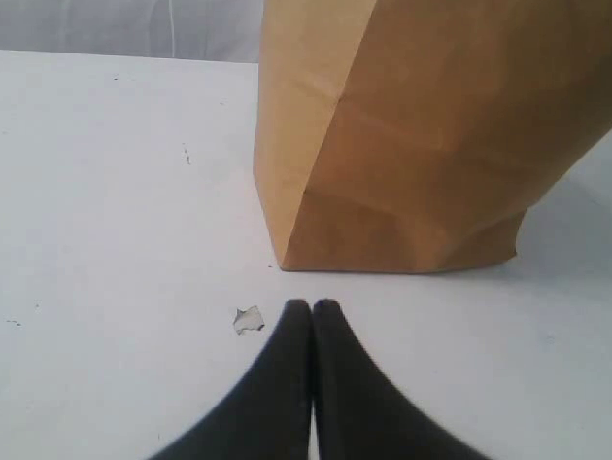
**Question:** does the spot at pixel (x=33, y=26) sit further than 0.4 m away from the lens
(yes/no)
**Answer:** Yes.

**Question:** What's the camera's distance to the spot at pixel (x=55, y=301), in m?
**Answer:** 0.297 m.

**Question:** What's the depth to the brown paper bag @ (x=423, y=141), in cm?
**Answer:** 27.4 cm.

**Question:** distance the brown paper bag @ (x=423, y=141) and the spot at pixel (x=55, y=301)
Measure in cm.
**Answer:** 24.1 cm.

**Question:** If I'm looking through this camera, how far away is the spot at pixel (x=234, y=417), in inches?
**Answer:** 2.8 in.

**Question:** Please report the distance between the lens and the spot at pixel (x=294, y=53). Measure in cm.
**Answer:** 29.3 cm.

